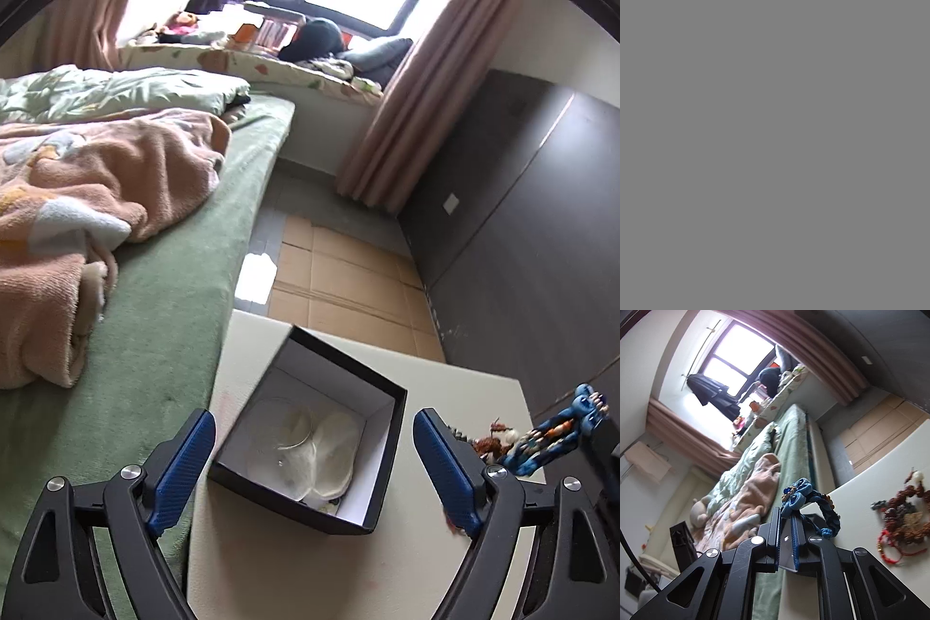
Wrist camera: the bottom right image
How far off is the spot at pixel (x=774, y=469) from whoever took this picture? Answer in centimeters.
Around 66.4 centimeters.
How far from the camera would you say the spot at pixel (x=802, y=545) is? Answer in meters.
Roughly 0.073 meters.
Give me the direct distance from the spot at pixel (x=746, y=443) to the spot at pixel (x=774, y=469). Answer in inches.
I'd say 56.8 inches.
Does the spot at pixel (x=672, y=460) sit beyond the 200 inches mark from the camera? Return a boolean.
False
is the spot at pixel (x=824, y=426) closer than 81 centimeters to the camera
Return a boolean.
False
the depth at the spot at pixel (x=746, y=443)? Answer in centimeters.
About 201.2 centimeters.
